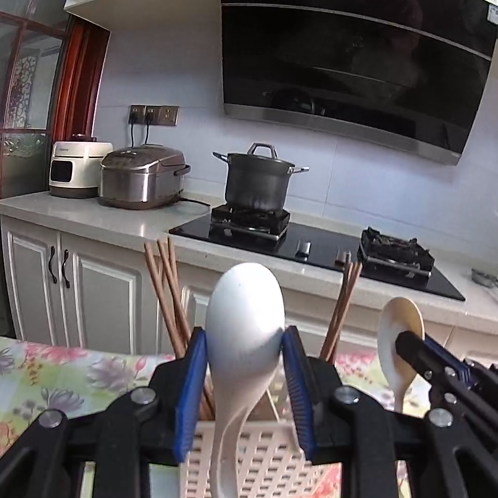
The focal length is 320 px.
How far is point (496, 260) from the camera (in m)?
1.054
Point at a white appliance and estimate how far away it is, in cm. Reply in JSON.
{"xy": [75, 162], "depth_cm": 101.7}
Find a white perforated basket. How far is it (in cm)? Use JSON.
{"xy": [273, 470], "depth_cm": 22.9}
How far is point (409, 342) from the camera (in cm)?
17.9
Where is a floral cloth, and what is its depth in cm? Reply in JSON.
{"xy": [4, 380], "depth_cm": 32.3}
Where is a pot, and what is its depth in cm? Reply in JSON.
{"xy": [256, 180], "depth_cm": 87.8}
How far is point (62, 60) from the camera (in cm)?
111.2
